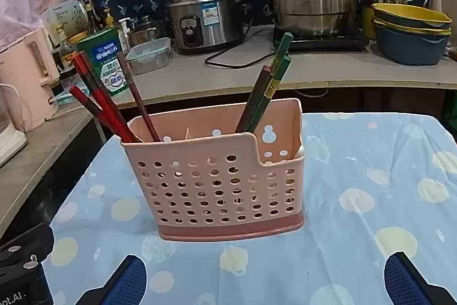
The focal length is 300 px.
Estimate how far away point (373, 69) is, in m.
0.68
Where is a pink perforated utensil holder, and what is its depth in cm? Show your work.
Pixel: (220, 183)
Edges: (138, 181), (303, 165)
Span in the image = sqrt((303 - 138)^2 + (181 - 165)^2) = 166 px
Real span: about 17.7 cm
Depth = focal length * real span / span in the image = 300 * 17.7 / 166 = 32.0 cm
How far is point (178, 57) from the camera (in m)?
0.92
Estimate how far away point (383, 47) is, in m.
0.73
